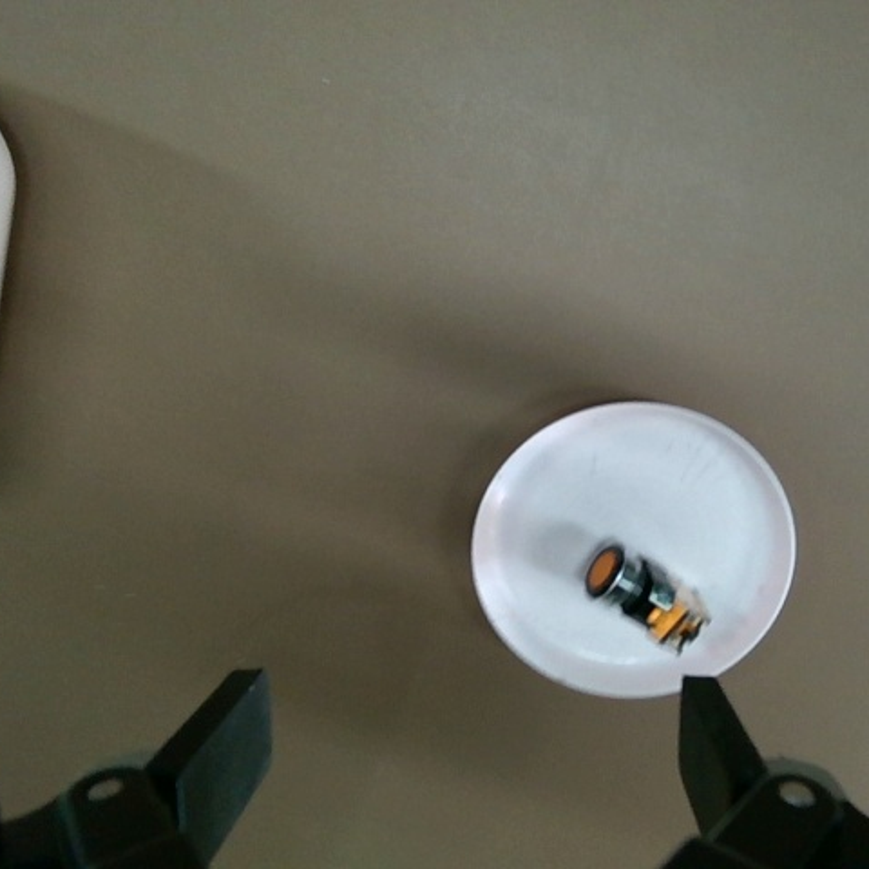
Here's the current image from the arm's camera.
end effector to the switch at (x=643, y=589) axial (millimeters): 225
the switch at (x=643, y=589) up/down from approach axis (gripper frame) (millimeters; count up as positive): -52
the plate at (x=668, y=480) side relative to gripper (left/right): right
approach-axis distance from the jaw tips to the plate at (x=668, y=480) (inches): 10
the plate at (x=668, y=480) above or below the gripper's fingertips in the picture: above
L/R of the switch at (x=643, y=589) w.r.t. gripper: right
